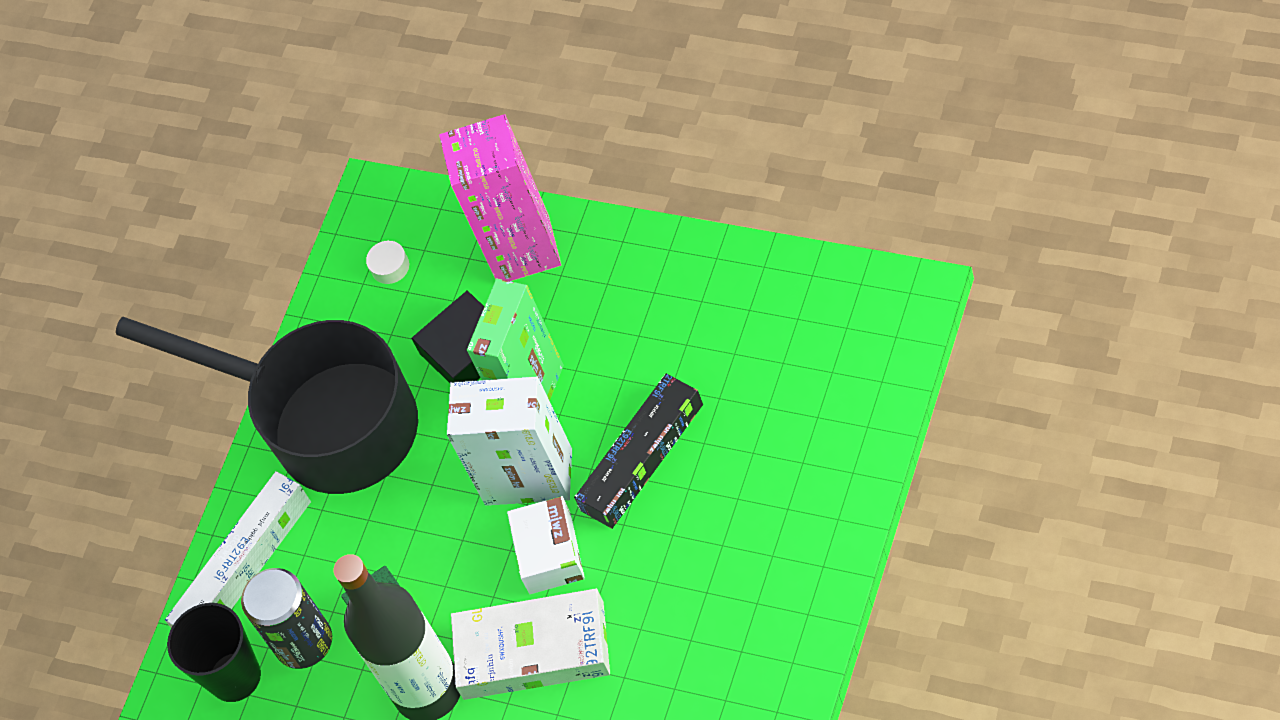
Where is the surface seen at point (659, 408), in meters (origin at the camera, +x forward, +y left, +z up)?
(3.428, -0.021, -0.052)

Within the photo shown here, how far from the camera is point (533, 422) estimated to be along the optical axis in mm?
3296

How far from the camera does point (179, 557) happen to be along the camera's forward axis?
4568mm

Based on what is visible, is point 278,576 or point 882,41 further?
point 882,41

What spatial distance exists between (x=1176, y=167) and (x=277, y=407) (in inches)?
62.18

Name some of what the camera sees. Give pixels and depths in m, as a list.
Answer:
- box [451,339]: 3.520 m

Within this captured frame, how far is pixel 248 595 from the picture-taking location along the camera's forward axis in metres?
3.317

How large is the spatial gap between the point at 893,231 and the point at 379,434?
4.457ft

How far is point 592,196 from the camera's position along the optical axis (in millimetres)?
4728

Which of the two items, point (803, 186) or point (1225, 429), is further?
point (803, 186)

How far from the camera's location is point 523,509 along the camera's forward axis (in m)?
3.393

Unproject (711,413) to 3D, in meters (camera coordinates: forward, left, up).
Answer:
(3.453, -0.078, -0.058)

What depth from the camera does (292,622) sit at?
3311 mm

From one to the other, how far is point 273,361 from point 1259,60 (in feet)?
5.782

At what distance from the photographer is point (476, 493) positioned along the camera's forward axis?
136.34 inches

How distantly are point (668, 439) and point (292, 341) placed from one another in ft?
1.431

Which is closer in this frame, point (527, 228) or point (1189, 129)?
point (527, 228)

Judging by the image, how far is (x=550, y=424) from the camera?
336.7 centimetres
